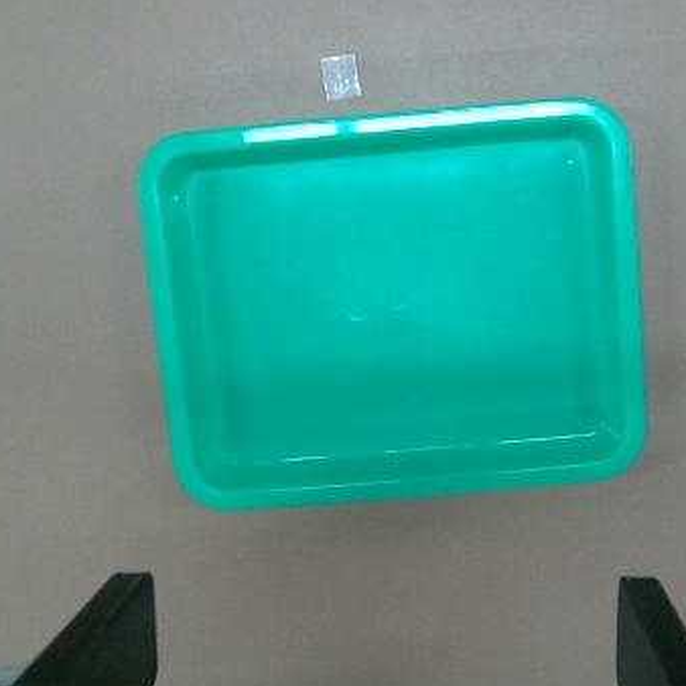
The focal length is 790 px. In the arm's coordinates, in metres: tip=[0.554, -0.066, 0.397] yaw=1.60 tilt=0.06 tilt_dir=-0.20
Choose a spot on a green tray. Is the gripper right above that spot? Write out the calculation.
Green tray: pixel (394, 311)
Going straight down, the gripper lands at: (431, 302)
Offset right in the image ≈ -0.027 m
Offset up in the image ≈ -0.006 m
Image right, in the arm's axes = (cos(yaw), sin(yaw)) = (cos(1.60), sin(1.60)) = (-0.029, 1.000)
Image up, in the arm's axes = (-sin(yaw), cos(yaw)) = (-1.000, -0.029)
Move = offset right · image right + offset up · image up = -0.027 · (-0.029, 1.000) + (-0.006) · (-1.000, -0.029) = (0.007, -0.027) m
Goal = tip + move = (0.554, -0.066) + (0.007, -0.027) = (0.561, -0.093) m
Distance to move = √(0.007² + (-0.027)²) = 0.028 m
Lined up (within 0.02 m)? 0.028 ≥ 0.02, so no
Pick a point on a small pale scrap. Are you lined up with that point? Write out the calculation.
Small pale scrap: pixel (339, 74)
Going straight down, the gripper lands at: (431, 302)
Offset right in the image ≈ -0.061 m
Offset up in the image ≈ 0.163 m
Image right, in the arm's axes = (cos(yaw), sin(yaw)) = (cos(1.60), sin(1.60)) = (-0.029, 1.000)
Image up, in the arm's axes = (-sin(yaw), cos(yaw)) = (-1.000, -0.029)
Move = offset right · image right + offset up · image up = -0.061 · (-0.029, 1.000) + 0.163 · (-1.000, -0.029) = (-0.161, -0.066) m
Goal = tip + move = (0.554, -0.066) + (-0.161, -0.066) = (0.393, -0.132) m
Distance to move = √((-0.161)² + (-0.066)²) = 0.174 m
Lined up (within 0.02 m)? 0.174 ≥ 0.02, so no
